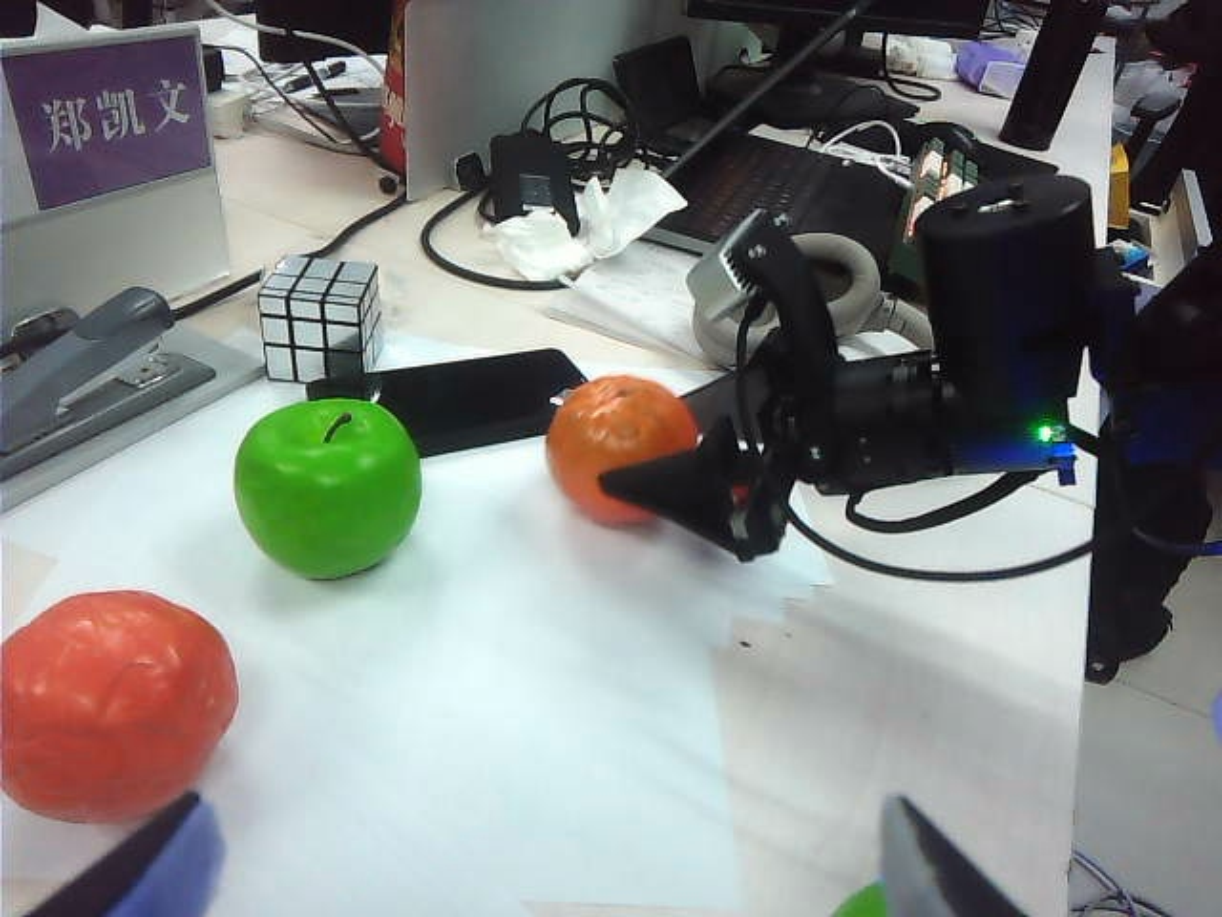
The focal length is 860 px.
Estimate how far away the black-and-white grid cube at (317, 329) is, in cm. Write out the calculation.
Actual size ≈ 7.5 cm
Endpoints: (317, 258), (317, 379)
Size in pixels = 379 - 258 = 121 px
Depth = focal length · actual size / size in pixels = 860 · 7.5 / 121 = 53.3 cm
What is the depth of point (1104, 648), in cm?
148.6
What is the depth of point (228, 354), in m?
0.54
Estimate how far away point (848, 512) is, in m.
0.46
